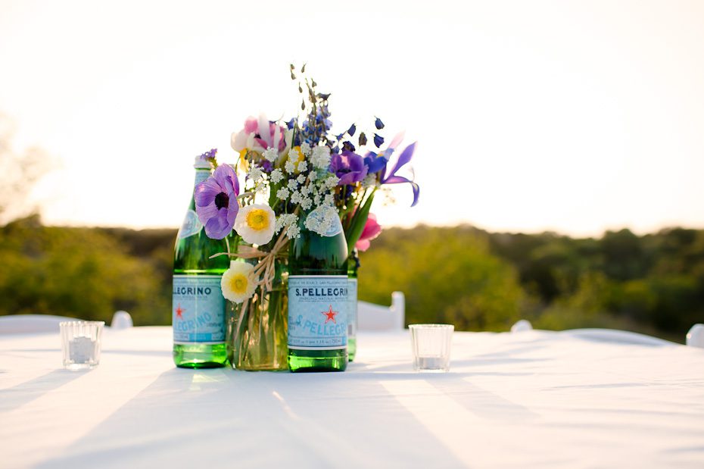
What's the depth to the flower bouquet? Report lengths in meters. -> Close to 1.32 metres.
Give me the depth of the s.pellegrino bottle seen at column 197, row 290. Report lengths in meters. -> Roughly 1.30 metres.
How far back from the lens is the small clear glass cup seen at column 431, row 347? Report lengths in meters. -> Approximately 1.32 metres.
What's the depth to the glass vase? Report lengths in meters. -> 1.30 metres or so.
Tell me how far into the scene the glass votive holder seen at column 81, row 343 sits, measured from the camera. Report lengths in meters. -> Somewhere near 1.34 metres.
